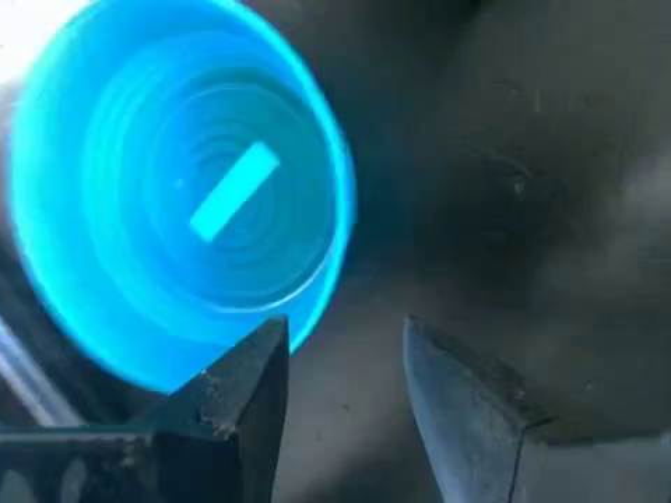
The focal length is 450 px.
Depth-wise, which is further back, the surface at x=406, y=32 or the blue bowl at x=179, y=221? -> blue bowl at x=179, y=221
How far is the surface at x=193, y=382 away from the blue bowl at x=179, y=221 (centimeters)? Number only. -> 13.0
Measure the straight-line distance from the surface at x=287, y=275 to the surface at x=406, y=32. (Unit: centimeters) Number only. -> 9.5
